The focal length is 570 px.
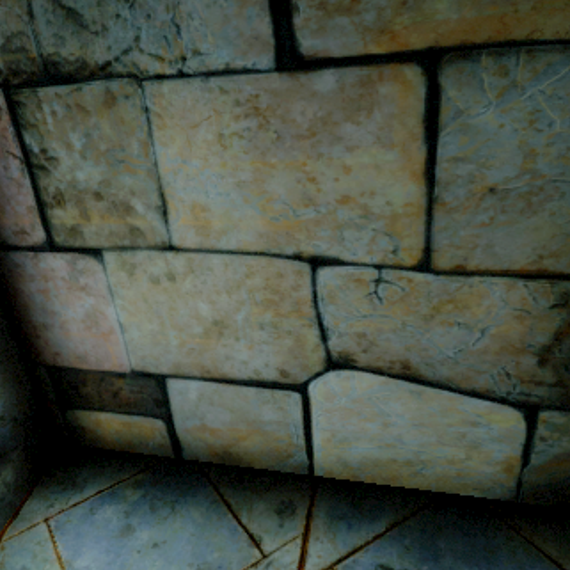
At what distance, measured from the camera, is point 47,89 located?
126 cm

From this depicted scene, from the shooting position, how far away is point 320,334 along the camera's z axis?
1.49 m

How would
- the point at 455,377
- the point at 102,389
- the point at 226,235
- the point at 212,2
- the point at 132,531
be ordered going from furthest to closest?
the point at 102,389
the point at 132,531
the point at 455,377
the point at 226,235
the point at 212,2

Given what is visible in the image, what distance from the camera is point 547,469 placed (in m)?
1.58

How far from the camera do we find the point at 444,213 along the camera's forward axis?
1251mm

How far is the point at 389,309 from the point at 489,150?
0.44 m

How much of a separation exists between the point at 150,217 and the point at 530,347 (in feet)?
3.15

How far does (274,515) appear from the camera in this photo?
1.67 metres

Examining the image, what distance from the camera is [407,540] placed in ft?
5.19

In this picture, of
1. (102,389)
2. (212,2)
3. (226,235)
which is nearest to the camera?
(212,2)

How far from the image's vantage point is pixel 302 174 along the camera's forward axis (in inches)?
49.7

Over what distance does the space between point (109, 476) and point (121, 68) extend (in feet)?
4.17

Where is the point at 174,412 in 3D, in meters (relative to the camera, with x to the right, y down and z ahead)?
(-0.34, 0.39, 1.76)

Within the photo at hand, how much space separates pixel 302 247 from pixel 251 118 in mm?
330

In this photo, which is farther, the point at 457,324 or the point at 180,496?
the point at 180,496

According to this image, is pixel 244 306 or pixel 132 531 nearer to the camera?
pixel 244 306

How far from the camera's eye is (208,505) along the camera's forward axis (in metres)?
1.71

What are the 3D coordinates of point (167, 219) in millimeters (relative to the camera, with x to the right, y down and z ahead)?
(-294, -165, 1389)

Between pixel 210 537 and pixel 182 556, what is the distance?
0.30ft

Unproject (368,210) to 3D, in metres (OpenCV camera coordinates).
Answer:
(0.18, -0.17, 1.28)

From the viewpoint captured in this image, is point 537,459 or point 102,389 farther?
point 102,389

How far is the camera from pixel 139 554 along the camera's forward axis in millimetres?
1584

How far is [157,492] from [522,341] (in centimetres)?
114
